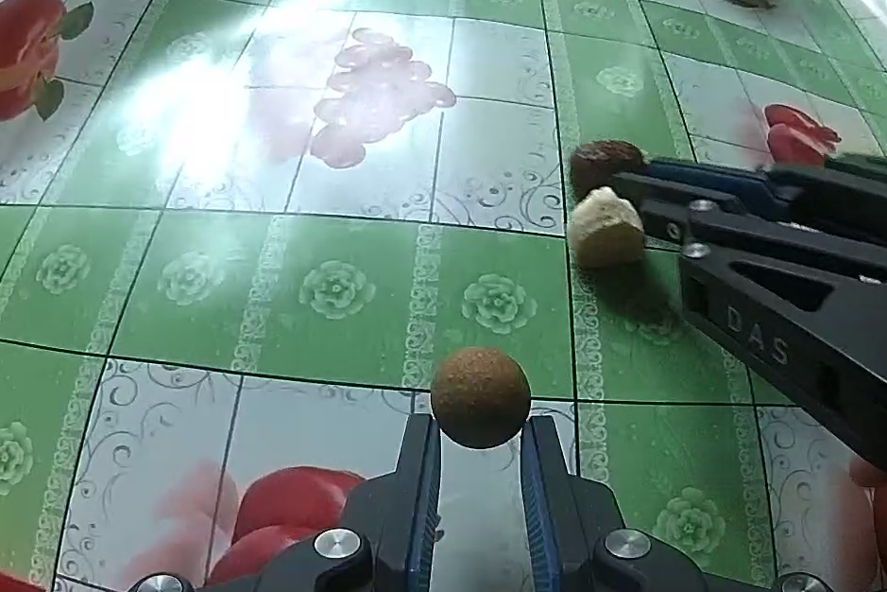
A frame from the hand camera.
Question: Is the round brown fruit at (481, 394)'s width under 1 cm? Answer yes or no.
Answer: No

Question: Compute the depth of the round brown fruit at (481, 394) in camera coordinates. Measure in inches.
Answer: 4.7 in

